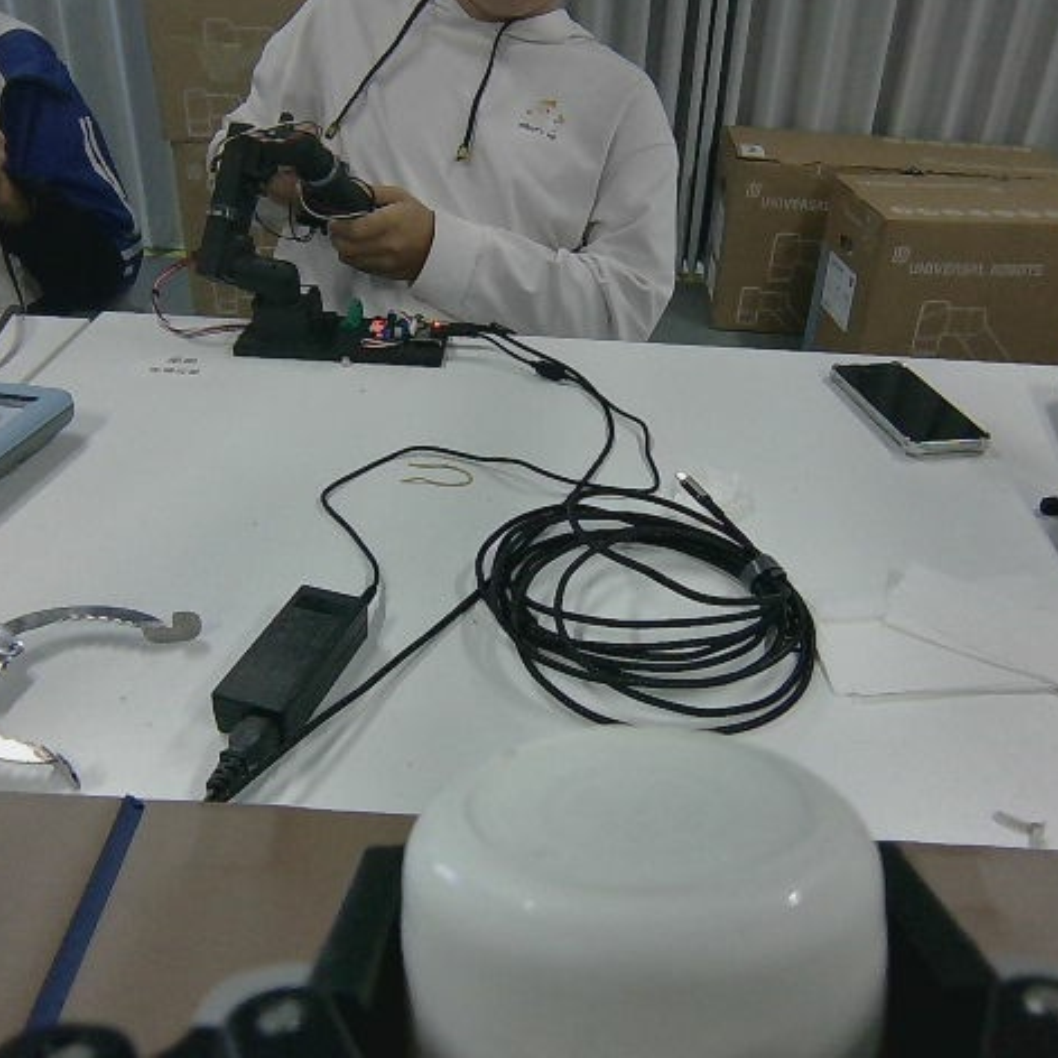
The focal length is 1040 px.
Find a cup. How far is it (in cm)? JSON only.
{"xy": [624, 891], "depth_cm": 10.8}
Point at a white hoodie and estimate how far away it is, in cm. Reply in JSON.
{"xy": [554, 240], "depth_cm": 123.2}
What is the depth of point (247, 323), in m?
1.002
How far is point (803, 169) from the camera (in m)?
2.663
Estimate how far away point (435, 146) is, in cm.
120.1
